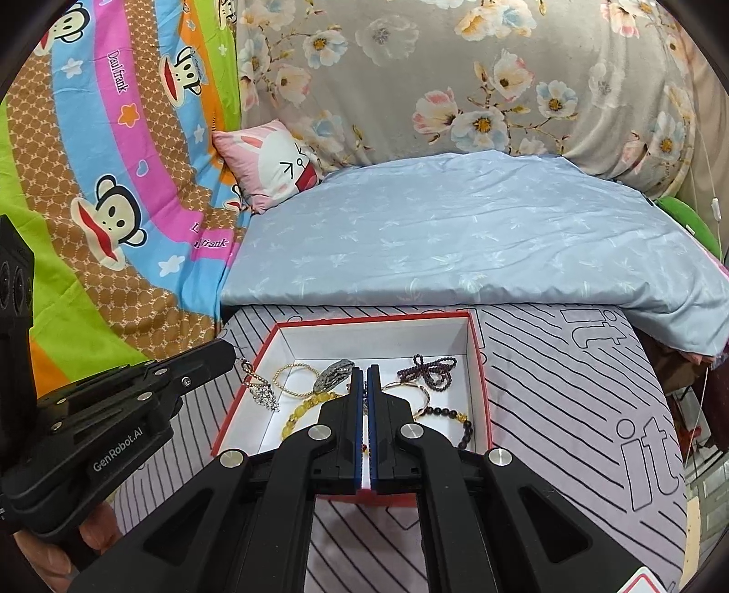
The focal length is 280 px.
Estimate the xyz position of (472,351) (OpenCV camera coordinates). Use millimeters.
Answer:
(106, 44, 268)

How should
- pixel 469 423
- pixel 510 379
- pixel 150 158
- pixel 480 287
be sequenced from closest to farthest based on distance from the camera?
pixel 469 423, pixel 510 379, pixel 480 287, pixel 150 158

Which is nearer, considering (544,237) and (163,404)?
(163,404)

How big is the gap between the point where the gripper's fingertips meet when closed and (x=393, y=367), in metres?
0.20

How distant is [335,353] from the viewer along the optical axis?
34.8 centimetres

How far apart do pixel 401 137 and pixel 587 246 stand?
0.81 meters

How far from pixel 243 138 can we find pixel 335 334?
2.760 feet

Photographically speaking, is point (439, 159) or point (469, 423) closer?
point (469, 423)

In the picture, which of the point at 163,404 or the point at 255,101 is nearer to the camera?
the point at 163,404

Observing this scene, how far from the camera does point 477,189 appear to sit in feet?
2.28

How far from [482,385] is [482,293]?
182 mm

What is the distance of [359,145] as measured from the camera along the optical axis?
3.245 ft

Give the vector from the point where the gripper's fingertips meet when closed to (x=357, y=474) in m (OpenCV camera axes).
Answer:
(-0.003, 0.008, -0.064)

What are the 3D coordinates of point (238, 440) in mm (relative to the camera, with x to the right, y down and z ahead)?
(-126, 132, 236)

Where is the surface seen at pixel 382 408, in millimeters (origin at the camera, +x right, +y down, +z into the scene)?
(5, 34, 92)

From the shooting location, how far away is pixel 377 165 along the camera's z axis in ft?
3.27

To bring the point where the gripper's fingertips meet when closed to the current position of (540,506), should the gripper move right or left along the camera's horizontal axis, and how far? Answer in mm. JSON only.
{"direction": "right", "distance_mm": 41}

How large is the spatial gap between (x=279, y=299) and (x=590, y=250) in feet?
1.83

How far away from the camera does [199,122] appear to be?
607mm

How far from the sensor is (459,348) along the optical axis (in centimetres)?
31.2

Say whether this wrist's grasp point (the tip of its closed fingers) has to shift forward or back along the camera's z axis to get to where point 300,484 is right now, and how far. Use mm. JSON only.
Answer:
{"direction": "back", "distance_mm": 72}

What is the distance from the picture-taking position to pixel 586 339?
0.921 ft

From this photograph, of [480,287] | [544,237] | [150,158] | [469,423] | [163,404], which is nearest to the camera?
[163,404]

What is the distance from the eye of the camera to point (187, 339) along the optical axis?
0.46m

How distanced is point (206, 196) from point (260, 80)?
1.999 feet

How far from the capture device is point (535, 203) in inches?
22.32

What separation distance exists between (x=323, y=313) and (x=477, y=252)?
10.39 inches
